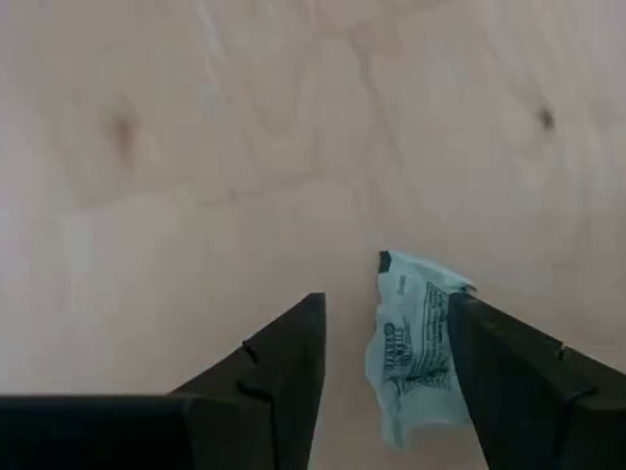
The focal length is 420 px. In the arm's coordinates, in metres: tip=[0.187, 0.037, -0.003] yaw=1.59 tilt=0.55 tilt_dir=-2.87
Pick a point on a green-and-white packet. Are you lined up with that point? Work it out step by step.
Green-and-white packet: at (415, 346)
Where the gripper would land: (387, 308)
Offset right in the image ≈ 0.008 m
Offset up in the image ≈ -0.010 m
Image right, in the arm's axes = (cos(yaw), sin(yaw)) = (cos(1.59), sin(1.59)) = (-0.019, 1.000)
Image up, in the arm's axes = (-sin(yaw), cos(yaw)) = (-1.000, -0.019)
Move = offset right · image right + offset up · image up = 0.008 · (-0.019, 1.000) + (-0.010) · (-1.000, -0.019) = (0.010, 0.008) m
Goal = tip + move = (0.187, 0.037) + (0.010, 0.008) = (0.197, 0.045) m
Length of the move = √(0.010² + 0.008²) = 0.013 m
Lined up (within 0.02 m)? 0.013 < 0.02, so yes
